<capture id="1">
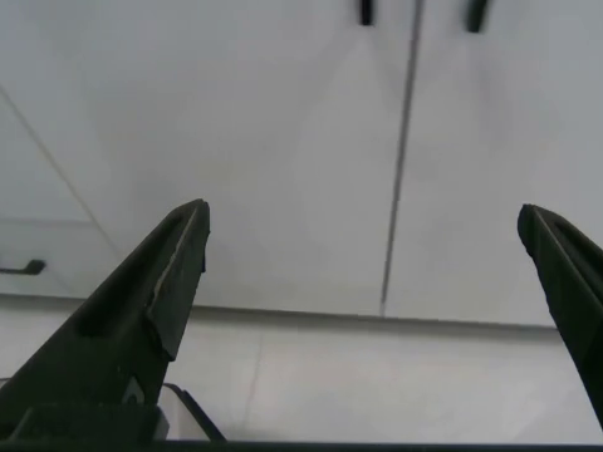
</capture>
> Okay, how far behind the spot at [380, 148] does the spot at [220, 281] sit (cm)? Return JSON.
{"estimate_cm": 20.8}
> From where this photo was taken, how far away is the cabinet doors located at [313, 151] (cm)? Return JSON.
{"estimate_cm": 42.2}
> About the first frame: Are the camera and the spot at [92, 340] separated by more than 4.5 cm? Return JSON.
{"estimate": true}
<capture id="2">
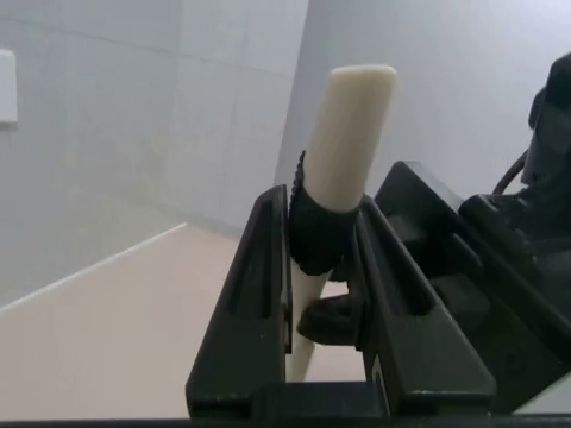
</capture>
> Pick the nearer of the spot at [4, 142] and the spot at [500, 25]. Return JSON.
{"estimate": "spot at [4, 142]"}
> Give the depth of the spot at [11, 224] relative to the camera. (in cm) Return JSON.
{"estimate_cm": 51.7}
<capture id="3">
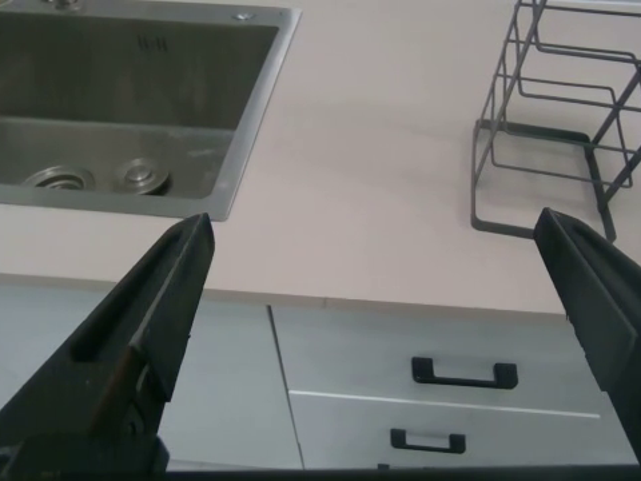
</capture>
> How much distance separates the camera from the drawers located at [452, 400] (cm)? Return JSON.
{"estimate_cm": 48.2}
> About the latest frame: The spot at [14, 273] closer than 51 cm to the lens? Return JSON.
{"estimate": true}
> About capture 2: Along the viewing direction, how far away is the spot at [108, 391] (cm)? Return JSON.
{"estimate_cm": 45.5}
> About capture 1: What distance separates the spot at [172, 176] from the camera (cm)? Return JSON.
{"estimate_cm": 47.2}
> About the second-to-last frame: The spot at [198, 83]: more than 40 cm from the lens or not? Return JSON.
{"estimate": true}
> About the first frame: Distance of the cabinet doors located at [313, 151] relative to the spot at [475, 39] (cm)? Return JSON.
{"estimate_cm": 18.0}
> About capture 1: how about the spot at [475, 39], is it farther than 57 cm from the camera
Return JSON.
{"estimate": false}
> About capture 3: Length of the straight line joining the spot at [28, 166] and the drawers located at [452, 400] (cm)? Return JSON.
{"estimate_cm": 65.5}
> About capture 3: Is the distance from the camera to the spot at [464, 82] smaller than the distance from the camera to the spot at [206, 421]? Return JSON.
{"estimate": true}
